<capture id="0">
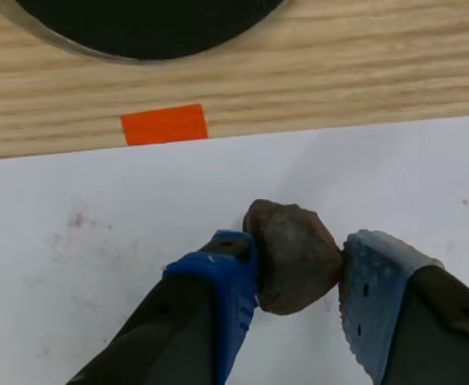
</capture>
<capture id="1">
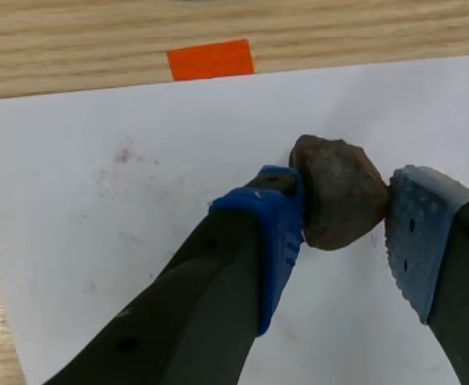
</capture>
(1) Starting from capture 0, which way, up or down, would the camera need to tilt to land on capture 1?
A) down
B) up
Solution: A
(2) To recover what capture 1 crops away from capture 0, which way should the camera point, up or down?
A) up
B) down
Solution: A
